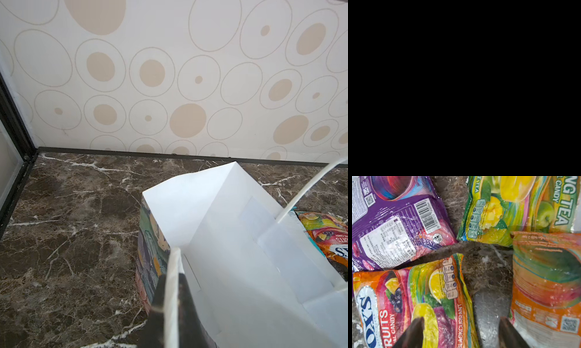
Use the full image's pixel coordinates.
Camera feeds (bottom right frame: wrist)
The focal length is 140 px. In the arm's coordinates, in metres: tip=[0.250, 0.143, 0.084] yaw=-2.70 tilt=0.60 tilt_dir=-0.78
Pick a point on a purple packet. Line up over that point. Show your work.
Purple packet: pixel (383, 227)
Where the gripper would land: (473, 296)
Gap right in the image ~ -0.099 m
Gap up in the image ~ 0.078 m
Image right, in the arm's axes = (cos(yaw), sin(yaw)) = (cos(-2.70), sin(-2.70)) = (-0.904, -0.427)
Image up, in the arm's axes = (-sin(yaw), cos(yaw)) = (0.427, -0.904)
Move = gap right * image right + gap up * image up = -0.099 * (-0.904, -0.427) + 0.078 * (0.427, -0.904) = (0.123, -0.028) m
Goal = tip + move = (0.250, 0.143) + (0.123, -0.028) = (0.373, 0.115) m
Distance to move = sqrt(0.123**2 + (-0.028)**2) = 0.126 m
Already lined up (within 0.02 m)? 0.126 >= 0.02, so no
